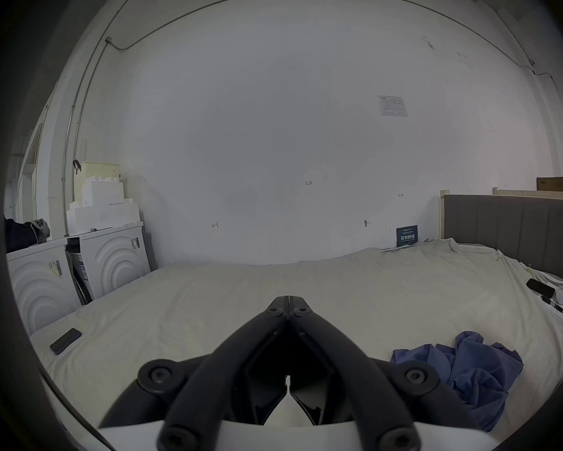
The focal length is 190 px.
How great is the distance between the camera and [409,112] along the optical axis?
0.966 metres

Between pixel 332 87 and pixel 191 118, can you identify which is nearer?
pixel 332 87

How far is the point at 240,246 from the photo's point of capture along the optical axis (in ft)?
4.010

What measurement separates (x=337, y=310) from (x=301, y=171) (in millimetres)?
837

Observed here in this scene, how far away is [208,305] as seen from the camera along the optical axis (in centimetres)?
65.2

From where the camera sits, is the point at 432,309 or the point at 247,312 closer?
the point at 432,309

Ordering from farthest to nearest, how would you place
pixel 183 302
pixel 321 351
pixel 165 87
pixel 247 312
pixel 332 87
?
1. pixel 165 87
2. pixel 332 87
3. pixel 183 302
4. pixel 247 312
5. pixel 321 351

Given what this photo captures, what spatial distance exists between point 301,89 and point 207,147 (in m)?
0.760

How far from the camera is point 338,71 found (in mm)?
979

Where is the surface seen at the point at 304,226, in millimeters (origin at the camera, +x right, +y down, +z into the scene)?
(141, 5, 1161)

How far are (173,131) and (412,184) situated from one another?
1.795m

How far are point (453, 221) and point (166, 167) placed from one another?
6.714 feet

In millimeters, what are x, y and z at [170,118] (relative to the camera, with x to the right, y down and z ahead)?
(-889, -829, 1152)

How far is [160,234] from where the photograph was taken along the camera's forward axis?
50.91 inches

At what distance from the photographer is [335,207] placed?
1.126 meters

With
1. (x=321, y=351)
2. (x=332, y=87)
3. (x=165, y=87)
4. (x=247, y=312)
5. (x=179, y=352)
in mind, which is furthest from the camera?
(x=165, y=87)

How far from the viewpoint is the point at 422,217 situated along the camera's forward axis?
3.494 ft

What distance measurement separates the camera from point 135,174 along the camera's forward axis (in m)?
1.255

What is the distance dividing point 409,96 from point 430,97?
0.227 m

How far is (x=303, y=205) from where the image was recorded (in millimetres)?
1145

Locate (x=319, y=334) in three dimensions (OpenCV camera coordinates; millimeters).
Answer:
(16, 48, 72)

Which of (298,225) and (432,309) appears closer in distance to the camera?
(432,309)

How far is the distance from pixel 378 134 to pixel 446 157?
2.040 feet
